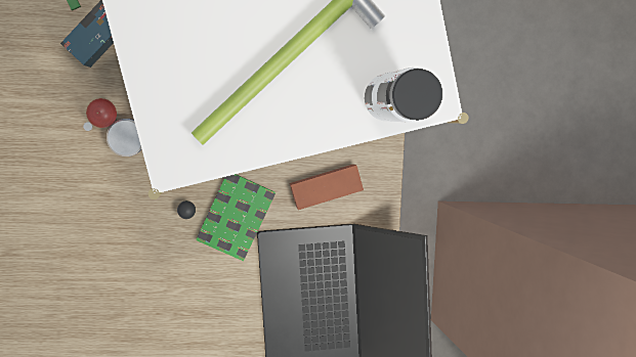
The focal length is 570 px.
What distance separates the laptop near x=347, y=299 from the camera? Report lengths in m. 1.38 m
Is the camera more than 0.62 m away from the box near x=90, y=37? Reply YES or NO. YES
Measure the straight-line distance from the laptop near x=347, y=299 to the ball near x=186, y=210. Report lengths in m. 0.44 m
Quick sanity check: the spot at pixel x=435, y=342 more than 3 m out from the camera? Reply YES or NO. NO
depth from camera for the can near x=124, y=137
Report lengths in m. 1.23 m
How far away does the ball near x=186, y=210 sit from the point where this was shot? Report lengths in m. 1.26 m
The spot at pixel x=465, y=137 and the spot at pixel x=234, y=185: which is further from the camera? the spot at pixel x=465, y=137
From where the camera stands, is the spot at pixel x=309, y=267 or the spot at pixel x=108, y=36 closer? the spot at pixel x=108, y=36
